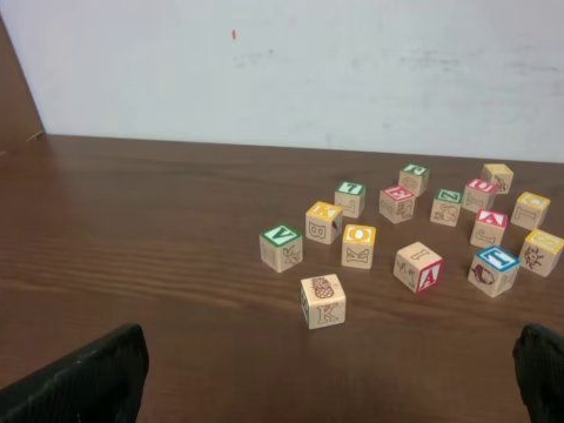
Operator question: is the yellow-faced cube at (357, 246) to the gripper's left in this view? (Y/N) N
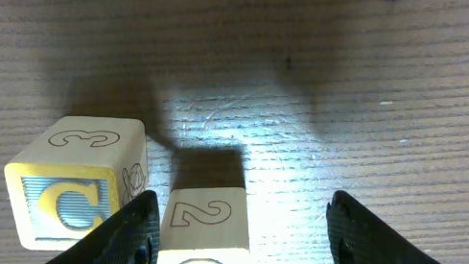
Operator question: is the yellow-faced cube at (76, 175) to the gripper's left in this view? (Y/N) Y
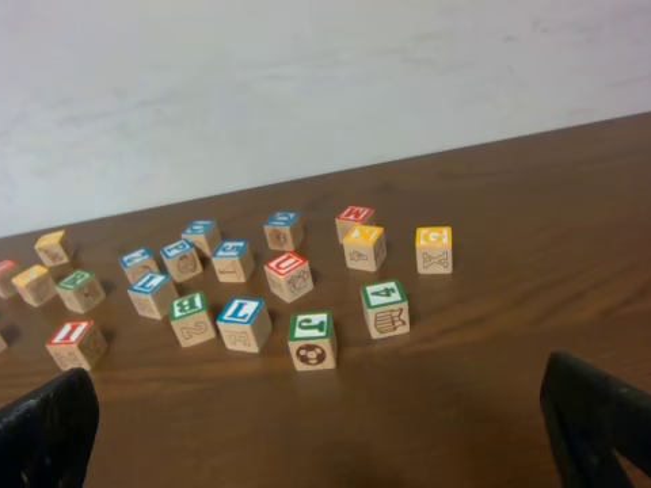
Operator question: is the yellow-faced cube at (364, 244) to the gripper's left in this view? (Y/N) N
